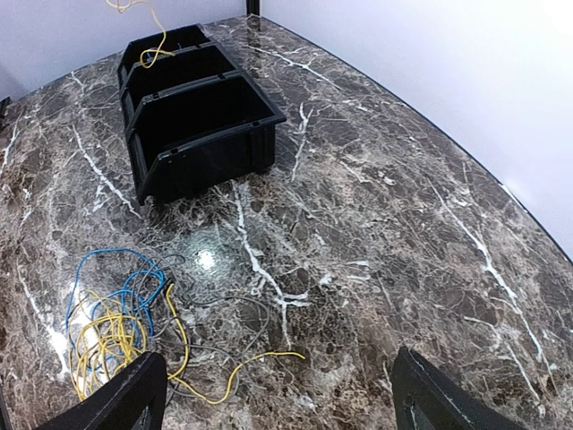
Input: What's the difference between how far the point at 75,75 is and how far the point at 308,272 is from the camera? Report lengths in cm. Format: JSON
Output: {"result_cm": 25.0}
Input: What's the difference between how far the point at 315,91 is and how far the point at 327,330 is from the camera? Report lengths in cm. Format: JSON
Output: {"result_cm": 22.1}
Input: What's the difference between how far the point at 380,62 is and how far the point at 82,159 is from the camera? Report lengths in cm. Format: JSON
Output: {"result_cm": 13.4}
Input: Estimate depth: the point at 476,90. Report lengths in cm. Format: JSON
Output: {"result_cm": 38.1}
